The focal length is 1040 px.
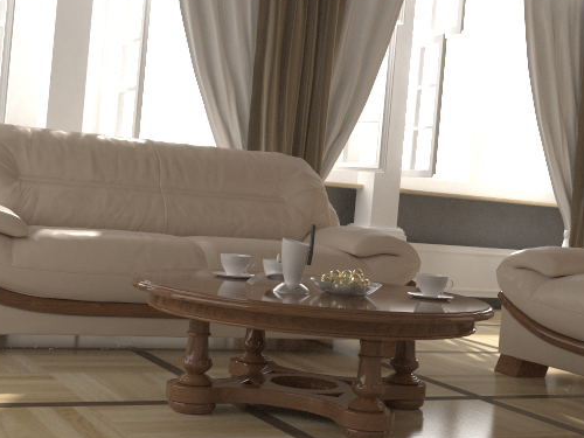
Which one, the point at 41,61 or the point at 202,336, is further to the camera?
the point at 41,61

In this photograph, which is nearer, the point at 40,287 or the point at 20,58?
the point at 40,287

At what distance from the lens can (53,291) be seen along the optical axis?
389cm

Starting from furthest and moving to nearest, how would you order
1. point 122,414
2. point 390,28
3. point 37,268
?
point 390,28 → point 37,268 → point 122,414

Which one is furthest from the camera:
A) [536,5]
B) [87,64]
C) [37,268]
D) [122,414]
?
[536,5]

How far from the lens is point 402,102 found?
6647mm

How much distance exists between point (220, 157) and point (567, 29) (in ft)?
9.72

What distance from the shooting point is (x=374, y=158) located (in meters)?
6.60

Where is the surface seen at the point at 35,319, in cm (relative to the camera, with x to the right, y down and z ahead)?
(-97, 38, 391)

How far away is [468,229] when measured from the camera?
7405mm

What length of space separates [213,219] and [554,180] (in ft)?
9.72

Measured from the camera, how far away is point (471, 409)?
11.9ft

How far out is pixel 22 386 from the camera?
132 inches

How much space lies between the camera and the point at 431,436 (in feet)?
10.3

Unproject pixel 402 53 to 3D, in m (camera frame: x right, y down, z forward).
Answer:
(0.71, -1.06, 6.62)

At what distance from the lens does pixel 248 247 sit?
4.33m

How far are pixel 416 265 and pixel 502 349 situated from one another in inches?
20.6

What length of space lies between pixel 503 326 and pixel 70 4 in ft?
9.51

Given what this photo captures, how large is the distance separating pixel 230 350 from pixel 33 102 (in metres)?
2.26

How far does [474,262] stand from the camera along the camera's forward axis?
24.0 feet

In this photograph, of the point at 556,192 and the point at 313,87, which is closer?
the point at 313,87

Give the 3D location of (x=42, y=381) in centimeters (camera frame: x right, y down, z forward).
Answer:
(-83, 54, 345)

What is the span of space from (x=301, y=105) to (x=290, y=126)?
139mm
